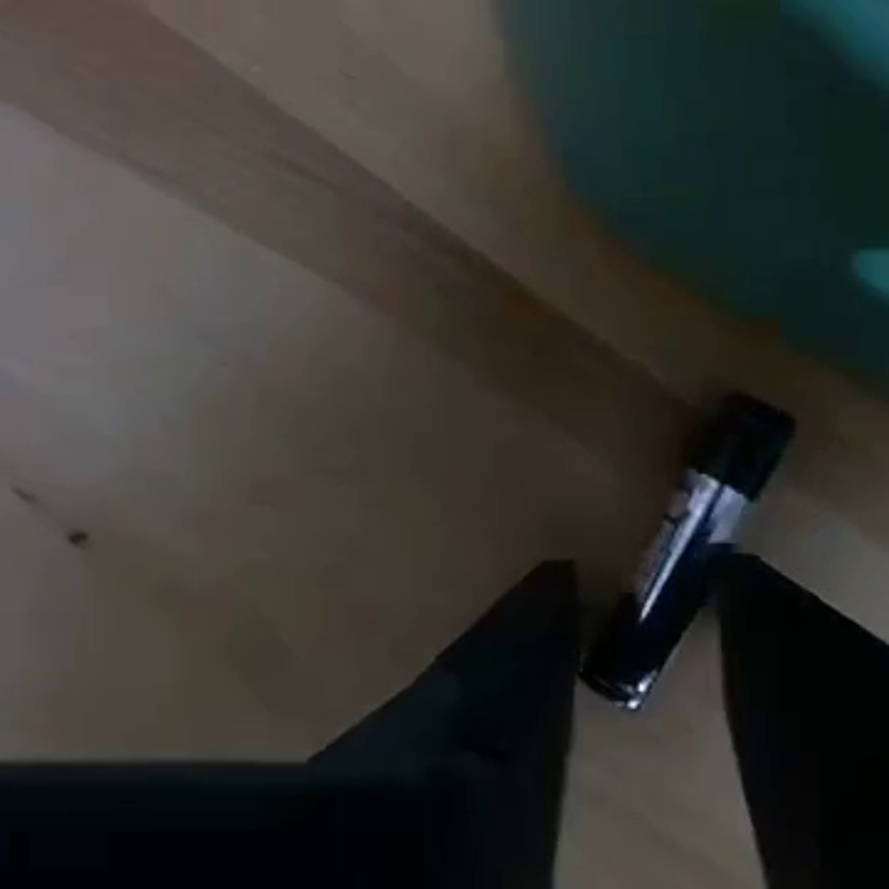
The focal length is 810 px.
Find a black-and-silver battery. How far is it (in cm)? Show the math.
Pixel: (744, 440)
Opposite edges: (609, 697), (763, 404)
Size in the image = √((763 - 609)² + (697 - 404)²) = 331 px
Physical size ≈ 4.2 cm
Depth = focal length × physical size / size in the image = 810 × 4.2 / 331 = 10.3 cm
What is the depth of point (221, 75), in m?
0.094
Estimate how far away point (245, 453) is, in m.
0.097
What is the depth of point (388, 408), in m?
0.099
